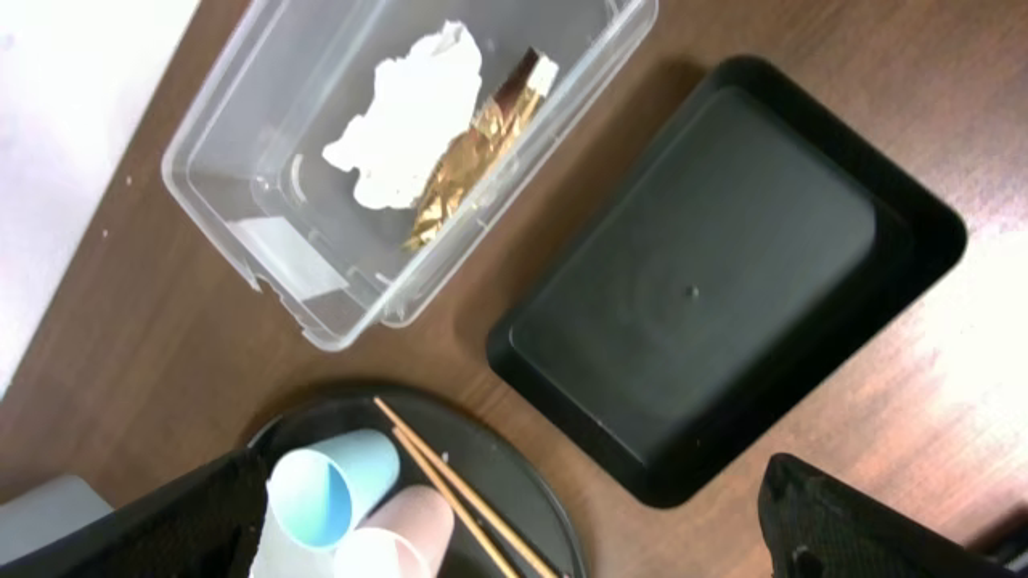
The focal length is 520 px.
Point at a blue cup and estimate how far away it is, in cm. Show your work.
Pixel: (362, 464)
Opposite edges: (298, 448), (365, 515)
Apparent size = √((365 - 298)² + (515 - 448)²) = 95 px
Real size ≈ 7.3 cm
Depth = focal length × real size / apparent size = 520 × 7.3 / 95 = 40.0 cm
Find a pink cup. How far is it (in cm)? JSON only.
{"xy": [394, 548], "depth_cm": 40.6}
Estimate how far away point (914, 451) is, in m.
0.37
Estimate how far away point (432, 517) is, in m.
0.42
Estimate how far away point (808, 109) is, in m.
0.33
